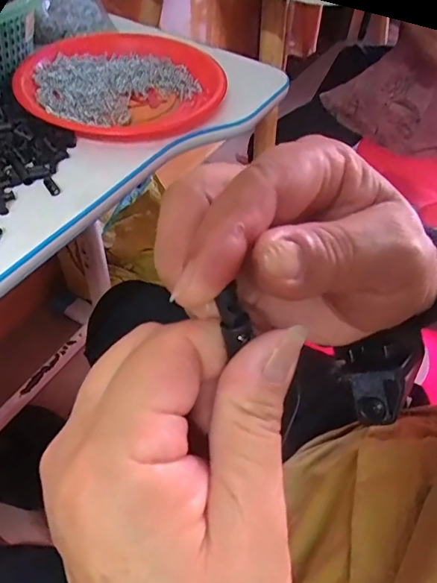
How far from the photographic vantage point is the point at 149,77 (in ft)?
1.813

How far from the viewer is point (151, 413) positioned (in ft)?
0.367

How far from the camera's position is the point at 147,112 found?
51.4 cm

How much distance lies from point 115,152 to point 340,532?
0.386m

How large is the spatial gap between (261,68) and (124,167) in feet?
0.853

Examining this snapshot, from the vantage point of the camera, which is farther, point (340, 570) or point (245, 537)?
point (340, 570)

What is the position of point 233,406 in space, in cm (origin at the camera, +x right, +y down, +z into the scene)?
(0.4, 3.2, 12.6)

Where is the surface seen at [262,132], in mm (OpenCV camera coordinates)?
(77, -277, 793)

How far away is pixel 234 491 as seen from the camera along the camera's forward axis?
11.5 cm

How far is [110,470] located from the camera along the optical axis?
0.342ft

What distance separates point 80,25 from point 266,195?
627 millimetres

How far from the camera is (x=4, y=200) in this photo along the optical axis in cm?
40.6

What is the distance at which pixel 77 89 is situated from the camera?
51.9cm

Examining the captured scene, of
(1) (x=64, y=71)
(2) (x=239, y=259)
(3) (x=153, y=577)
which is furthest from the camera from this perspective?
(1) (x=64, y=71)

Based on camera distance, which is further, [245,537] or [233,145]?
[233,145]

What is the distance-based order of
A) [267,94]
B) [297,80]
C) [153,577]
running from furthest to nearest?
[297,80]
[267,94]
[153,577]

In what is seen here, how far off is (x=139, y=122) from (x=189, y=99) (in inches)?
2.95

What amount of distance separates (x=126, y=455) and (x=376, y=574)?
18.9 cm

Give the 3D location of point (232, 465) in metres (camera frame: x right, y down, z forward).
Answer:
(0.004, 0.045, 0.119)

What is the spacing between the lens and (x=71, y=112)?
491mm

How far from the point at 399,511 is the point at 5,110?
49.7 cm

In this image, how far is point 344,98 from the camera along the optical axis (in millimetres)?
829

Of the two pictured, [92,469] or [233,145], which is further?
[233,145]
